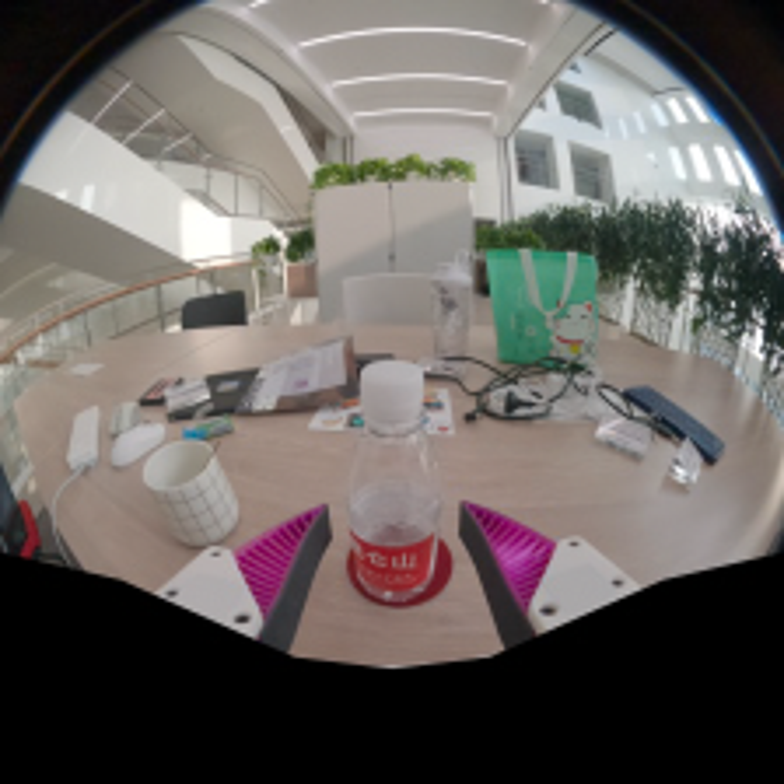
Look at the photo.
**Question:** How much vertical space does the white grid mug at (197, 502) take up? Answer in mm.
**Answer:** It's 77 mm tall.

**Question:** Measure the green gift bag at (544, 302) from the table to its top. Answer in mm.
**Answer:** It's 245 mm tall.

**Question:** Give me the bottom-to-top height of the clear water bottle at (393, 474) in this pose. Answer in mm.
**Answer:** It's 180 mm tall.

